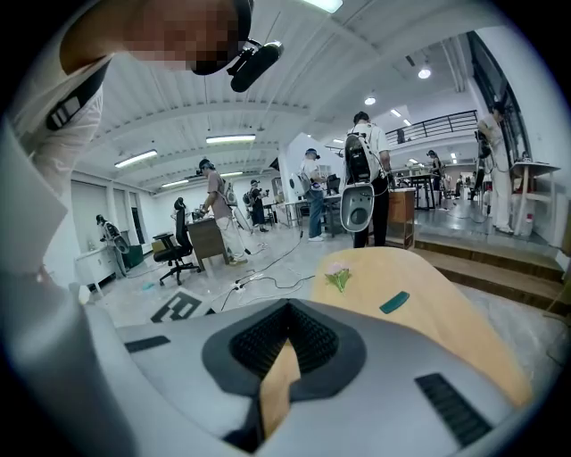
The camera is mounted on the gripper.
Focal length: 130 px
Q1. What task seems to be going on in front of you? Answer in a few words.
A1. Handling small items on a table

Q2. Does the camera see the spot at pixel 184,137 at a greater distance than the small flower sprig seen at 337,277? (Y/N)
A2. Y.

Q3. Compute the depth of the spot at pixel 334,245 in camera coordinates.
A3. 7.0 ft.

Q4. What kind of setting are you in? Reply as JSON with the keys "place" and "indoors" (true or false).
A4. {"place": "large open workspace", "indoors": true}

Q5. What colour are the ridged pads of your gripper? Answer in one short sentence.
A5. The ridged pads of your gripper are black.

